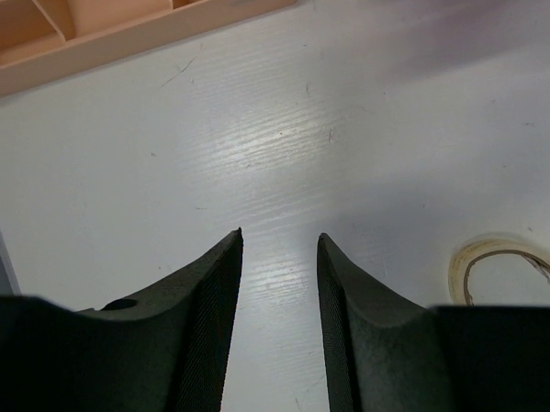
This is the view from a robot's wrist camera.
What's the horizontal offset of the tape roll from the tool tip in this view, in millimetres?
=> right by 148 mm
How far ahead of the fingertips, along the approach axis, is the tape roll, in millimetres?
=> about 59 mm
